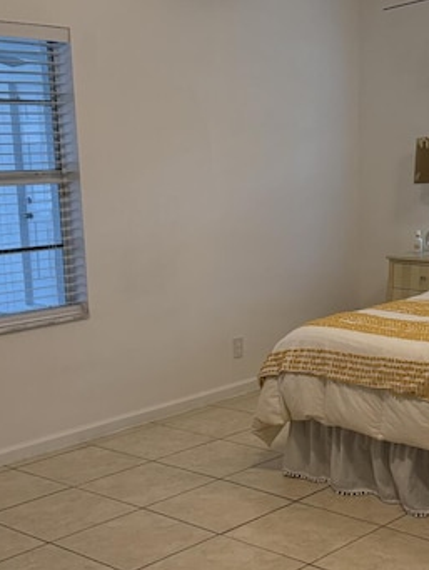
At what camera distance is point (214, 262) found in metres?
5.47

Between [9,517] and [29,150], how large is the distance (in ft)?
5.80

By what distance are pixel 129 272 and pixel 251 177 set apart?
1.04 metres

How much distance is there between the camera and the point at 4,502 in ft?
13.4

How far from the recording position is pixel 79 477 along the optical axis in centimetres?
436

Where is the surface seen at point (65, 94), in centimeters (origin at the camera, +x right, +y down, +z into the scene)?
(-71, -92, 477)

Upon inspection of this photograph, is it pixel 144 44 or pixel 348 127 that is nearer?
pixel 144 44

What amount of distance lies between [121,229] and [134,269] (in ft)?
0.75

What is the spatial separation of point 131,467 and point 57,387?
2.02 feet

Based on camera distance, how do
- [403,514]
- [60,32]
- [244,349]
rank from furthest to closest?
[244,349] → [60,32] → [403,514]

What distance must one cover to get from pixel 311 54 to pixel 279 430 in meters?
2.76

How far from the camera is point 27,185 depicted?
4.72 meters

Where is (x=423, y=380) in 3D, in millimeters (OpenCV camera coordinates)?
(791, 365, 3522)

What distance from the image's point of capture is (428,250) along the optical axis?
575 centimetres

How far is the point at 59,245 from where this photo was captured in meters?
4.85

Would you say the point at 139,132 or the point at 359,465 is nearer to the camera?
the point at 359,465

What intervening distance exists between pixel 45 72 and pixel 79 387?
1552 millimetres

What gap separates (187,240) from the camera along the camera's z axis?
5.32m

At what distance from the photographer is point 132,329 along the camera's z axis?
16.7 feet

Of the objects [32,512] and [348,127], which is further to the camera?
[348,127]

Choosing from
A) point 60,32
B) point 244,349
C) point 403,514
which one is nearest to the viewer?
point 403,514

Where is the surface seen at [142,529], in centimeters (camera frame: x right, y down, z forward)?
(-28, 95, 370)

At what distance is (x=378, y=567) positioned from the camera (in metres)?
3.23
